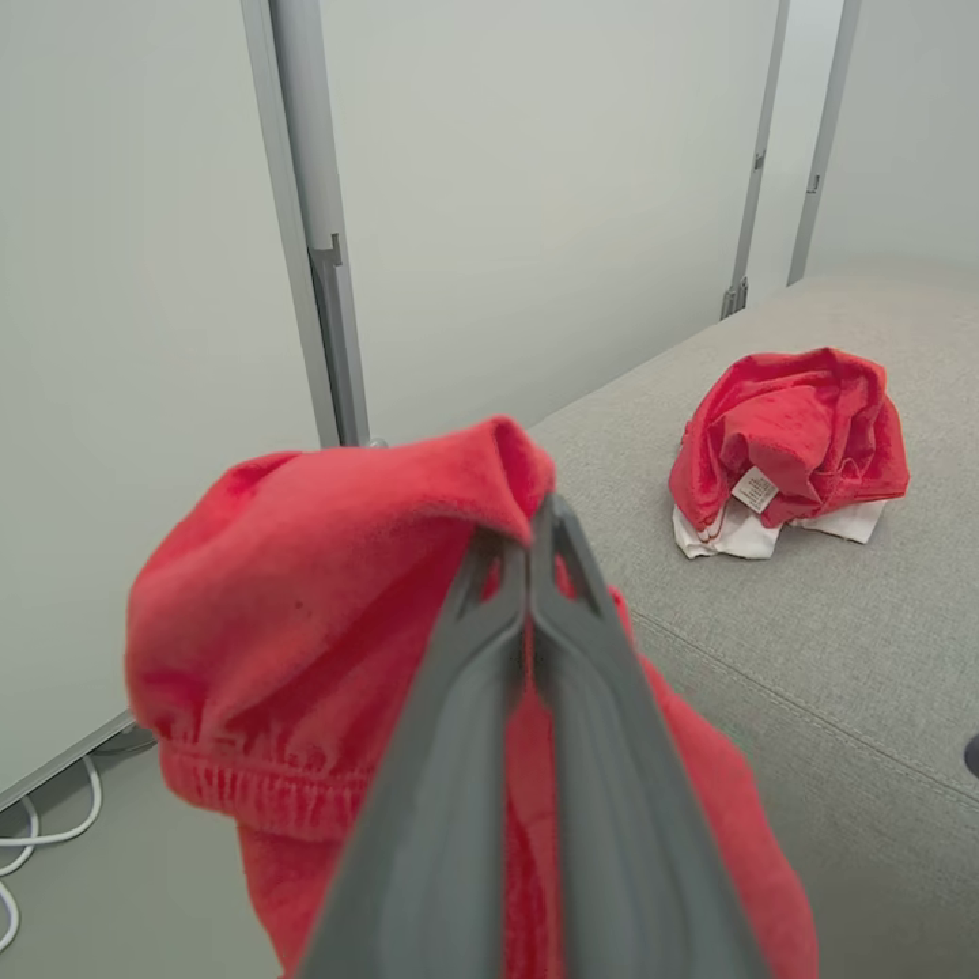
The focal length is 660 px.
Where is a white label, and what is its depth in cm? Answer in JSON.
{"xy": [752, 491], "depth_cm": 46.6}
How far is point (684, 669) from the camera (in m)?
0.436
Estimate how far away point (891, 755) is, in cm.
37.0
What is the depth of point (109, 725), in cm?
67.7
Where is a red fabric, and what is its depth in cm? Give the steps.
Location: (794, 419)
Opposite edges: (676, 461), (894, 408)
Apparent size = sqrt((894 - 676)^2 + (461 - 408)^2) = 224 px
Physical size: about 15.7 cm
Depth = focal length * physical size / apparent size = 660 * 15.7 / 224 = 46.3 cm
